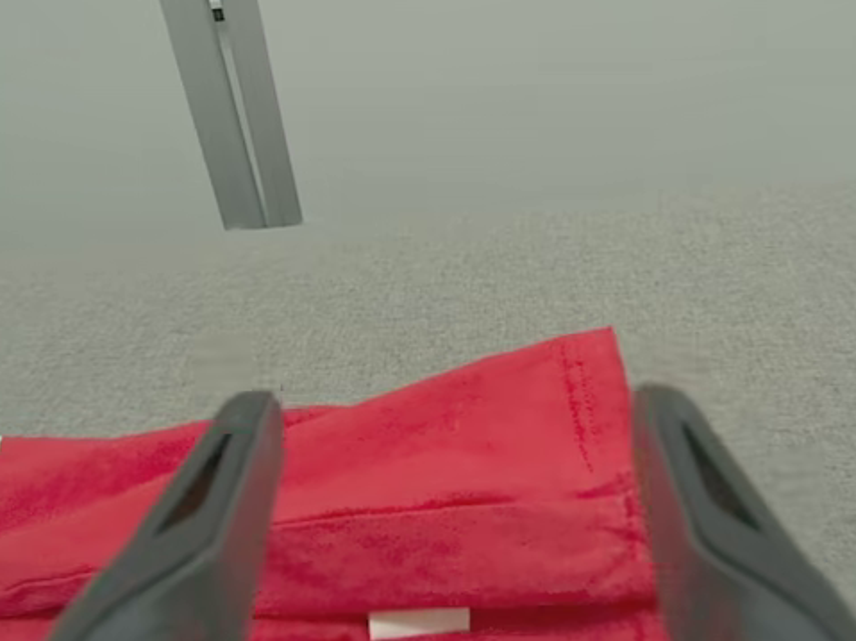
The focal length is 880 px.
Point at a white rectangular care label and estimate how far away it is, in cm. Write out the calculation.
Position in the image: (411, 622)
Edge pixels: (368, 627), (468, 619)
Size in the image = sqrt((468 - 368)^2 + (627 - 619)^2) = 100 px
Real size: about 2.6 cm
Depth = focal length * real size / size in the image = 880 * 2.6 / 100 = 22.9 cm
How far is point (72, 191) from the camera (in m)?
0.823
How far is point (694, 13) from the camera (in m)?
0.702
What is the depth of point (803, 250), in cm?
40.3
